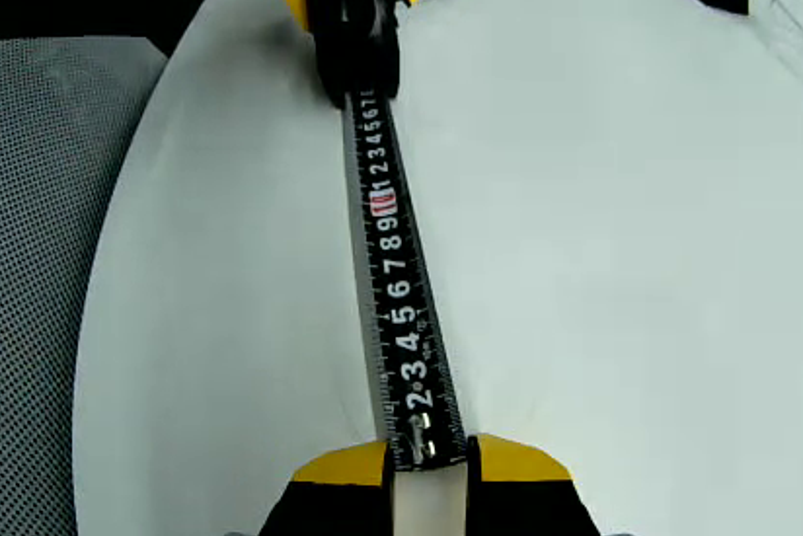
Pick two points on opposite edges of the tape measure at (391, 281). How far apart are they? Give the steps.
Physical size ≈ 2.5 cm
Opposite edges: (359, 289), (426, 273)
Size in pixels = √((426 - 359)² + (289 - 273)²) = 69 px
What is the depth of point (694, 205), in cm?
16.8
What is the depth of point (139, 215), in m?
0.180
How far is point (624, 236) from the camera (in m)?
0.161
